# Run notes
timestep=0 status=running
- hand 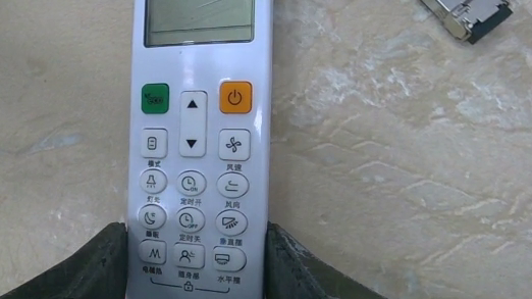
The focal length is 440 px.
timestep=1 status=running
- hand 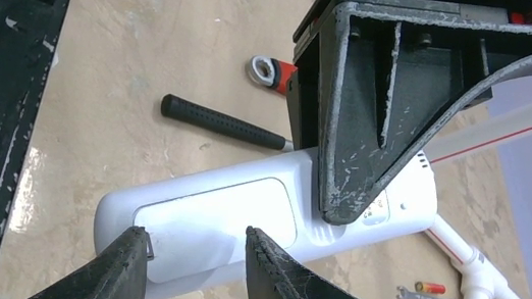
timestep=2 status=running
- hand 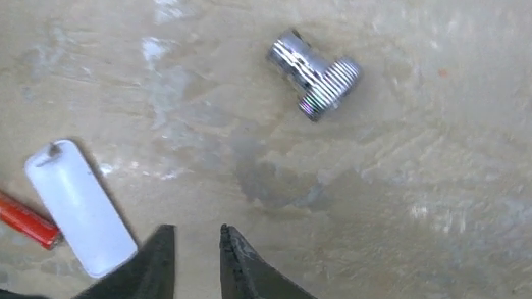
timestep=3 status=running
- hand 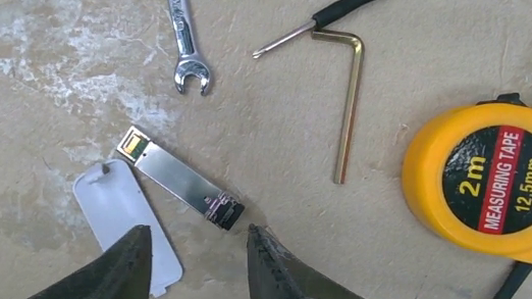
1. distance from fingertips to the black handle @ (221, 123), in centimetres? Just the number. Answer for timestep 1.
24.9
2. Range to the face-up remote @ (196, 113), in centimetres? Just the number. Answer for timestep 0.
13.3
